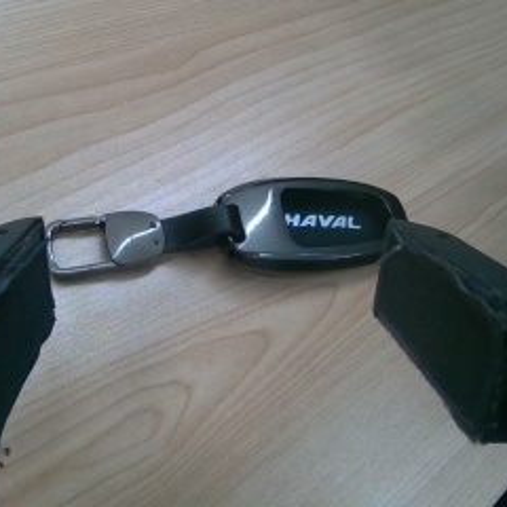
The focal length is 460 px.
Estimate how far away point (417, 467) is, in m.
0.171
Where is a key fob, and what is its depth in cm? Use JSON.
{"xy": [315, 218], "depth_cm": 19.0}
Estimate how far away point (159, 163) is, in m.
0.191
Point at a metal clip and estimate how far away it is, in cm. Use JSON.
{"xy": [132, 227], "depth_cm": 16.5}
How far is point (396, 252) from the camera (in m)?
0.096
